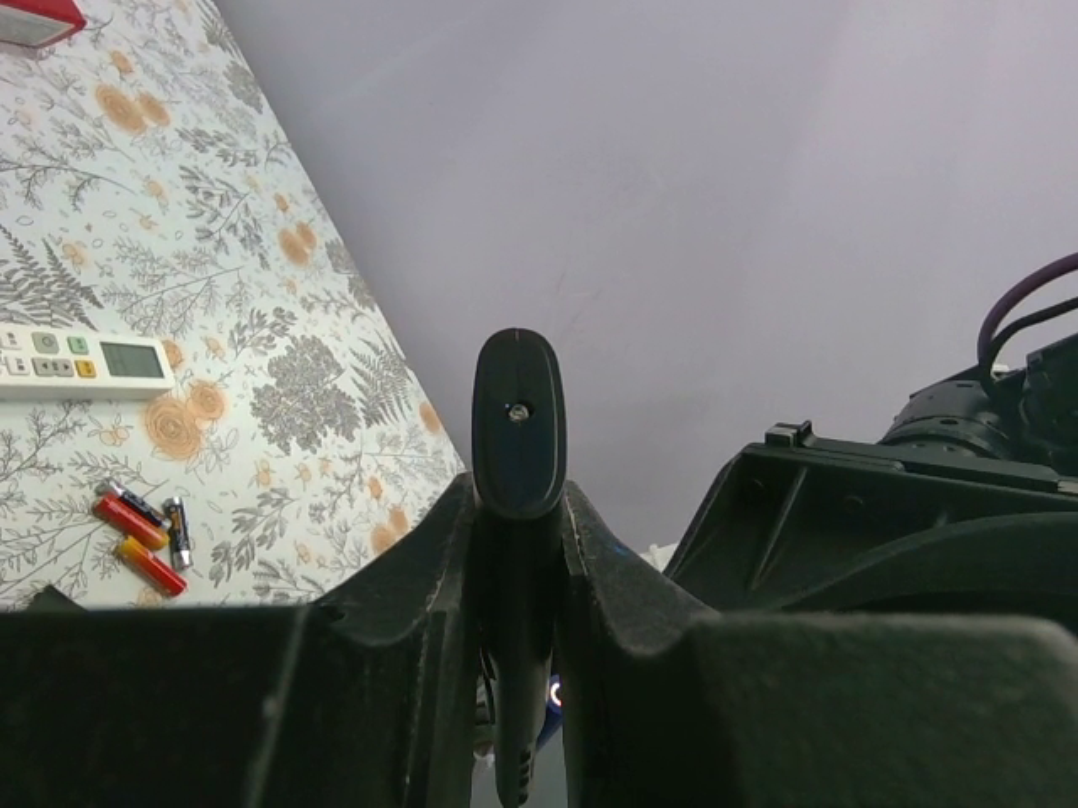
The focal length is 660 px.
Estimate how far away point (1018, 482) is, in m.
0.181
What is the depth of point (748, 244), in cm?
71.7
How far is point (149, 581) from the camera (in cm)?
36.2
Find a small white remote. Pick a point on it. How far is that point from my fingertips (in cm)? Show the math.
Where the fingertips would meet: at (519, 490), depth ≈ 14.9 cm
Small white remote: at (46, 362), depth ≈ 33.6 cm
Ahead = object depth − fingertip depth = 33.6 − 14.9 = 18.7 cm
Right of the fingertips ≈ -24.6 cm
Down from the fingertips ≈ -4.2 cm
Straight-line distance = √(ahead² + right² + down²) = √(18.7² + (-24.6)² + (-4.2)²) = 31.2 cm
